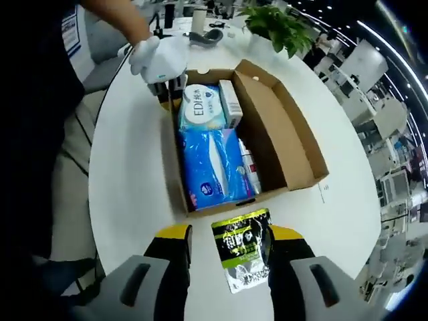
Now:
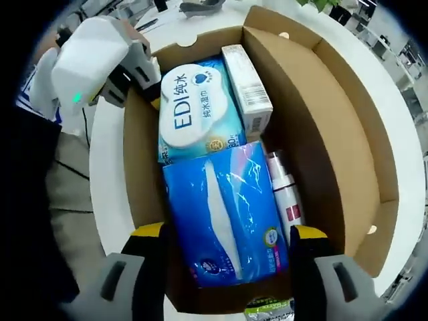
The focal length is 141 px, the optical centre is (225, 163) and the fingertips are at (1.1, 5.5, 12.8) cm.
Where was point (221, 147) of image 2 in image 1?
[216, 128]
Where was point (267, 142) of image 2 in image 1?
[237, 132]
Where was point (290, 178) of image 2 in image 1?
[249, 151]
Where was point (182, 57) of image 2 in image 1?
[197, 79]
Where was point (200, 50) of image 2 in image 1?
[208, 78]
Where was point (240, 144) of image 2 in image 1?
[225, 130]
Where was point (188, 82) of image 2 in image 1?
[201, 94]
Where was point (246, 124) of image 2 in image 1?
[228, 120]
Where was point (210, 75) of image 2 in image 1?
[213, 94]
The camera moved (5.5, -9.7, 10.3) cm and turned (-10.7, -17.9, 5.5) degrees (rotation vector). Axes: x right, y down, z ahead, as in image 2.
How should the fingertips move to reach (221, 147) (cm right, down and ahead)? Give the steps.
In image 1: (216, 128)
Lens distortion: small
Without the rotation = (216, 128) rotated by (10.7, 17.9, -5.5) degrees = (257, 96)
Disparity in y = 96 − 147 = -51 px
Pixels from centre = 96 − 163 = -67 px
Depth = (focal length × move down − pixels from centre × move ahead) / disparity = (141 × (-9.7) − (-67) × 10.3) / (-51) = (-1367.7 − (-690.1)) / (-51) = -677.6 / (-51) = 13.3 cm
Right of the camera = (x − centre x) × depth / focal length = (221 − 225) × 13.3 / 141 = -0.4 cm
Down from the camera = (y − centre y) × depth / focal length = (147 − 163) × 13.3 / 141 = -1.5 cm
Offset = (right, down, depth) − fingertips = (-0.4, -1.5, 13.3) − (1.1, 5.5, 12.8) = (-1.5, -7.0, 0.5) cm
Between the fingers? no
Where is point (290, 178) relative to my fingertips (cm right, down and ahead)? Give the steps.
In image 1: (249, 151)
Lens distortion: small
Without the rotation = (249, 151) rotated by (10.7, 17.9, -5.5) degrees = (298, 116)
Disparity in y = 116 − 178 = -62 px
Pixels from centre = 116 − 163 = -47 px
Depth = (focal length × move down − pixels from centre × move ahead) / disparity = (141 × (-9.7) − (-47) × 10.3) / (-62) = (-1367.7 − (-484.1)) / (-62) = -883.6 / (-62) = 14.3 cm
Right of the camera ≈ 7.1 cm
Down from the camera ≈ 1.6 cm
Offset = (right, down, depth) − fingertips = (7.1, 1.6, 14.3) − (1.1, 5.5, 12.8) = (6.0, -3.9, 1.5) cm
Between the fingers? no
